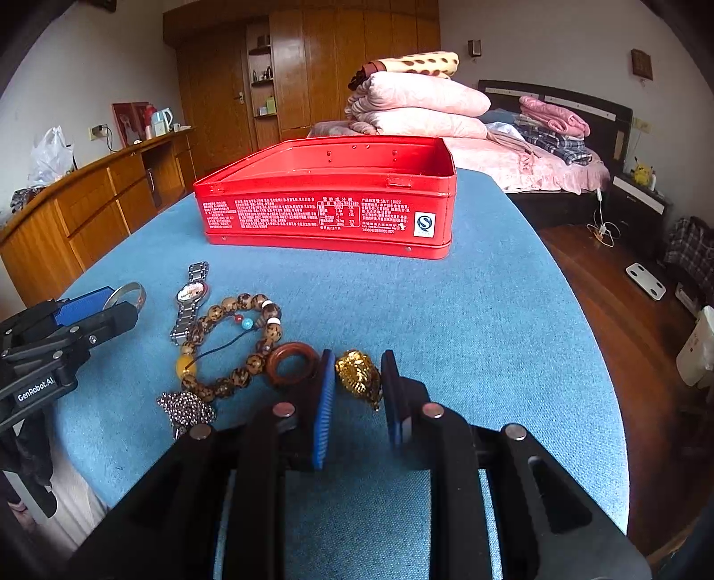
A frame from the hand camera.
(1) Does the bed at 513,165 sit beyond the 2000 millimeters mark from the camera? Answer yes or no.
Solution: no
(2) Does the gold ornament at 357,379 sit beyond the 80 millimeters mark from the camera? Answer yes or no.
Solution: yes
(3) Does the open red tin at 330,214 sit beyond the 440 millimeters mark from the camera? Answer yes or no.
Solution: no
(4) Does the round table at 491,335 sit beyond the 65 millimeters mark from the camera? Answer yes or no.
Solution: yes
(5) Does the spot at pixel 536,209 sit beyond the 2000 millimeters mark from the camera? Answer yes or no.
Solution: no
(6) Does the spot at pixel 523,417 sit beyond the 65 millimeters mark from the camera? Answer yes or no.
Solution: yes
